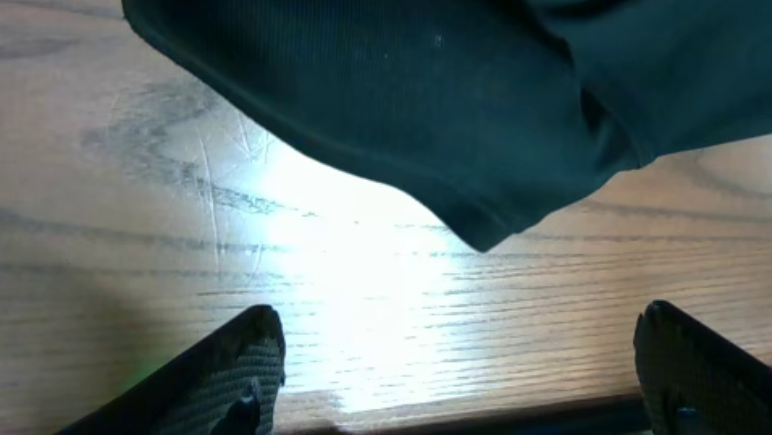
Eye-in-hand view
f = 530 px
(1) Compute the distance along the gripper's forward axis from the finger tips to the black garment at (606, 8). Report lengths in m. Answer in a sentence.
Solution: Along the tool axis, the black garment at (606, 8) sits beyond the tool tip by 0.098 m.
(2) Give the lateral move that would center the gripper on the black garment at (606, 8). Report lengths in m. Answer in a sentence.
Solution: In the left-right direction, the black garment at (606, 8) is displaced from the claw by 0.047 m to the right.
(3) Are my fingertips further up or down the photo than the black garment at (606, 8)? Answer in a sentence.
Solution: In the photo, the fingertips appear further down.
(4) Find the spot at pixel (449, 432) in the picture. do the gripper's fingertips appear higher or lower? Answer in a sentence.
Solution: The gripper's fingertips are higher in the picture.
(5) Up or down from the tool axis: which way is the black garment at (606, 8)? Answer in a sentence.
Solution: In the end effector's frame, the vertical direction toward the black garment at (606, 8) is up.
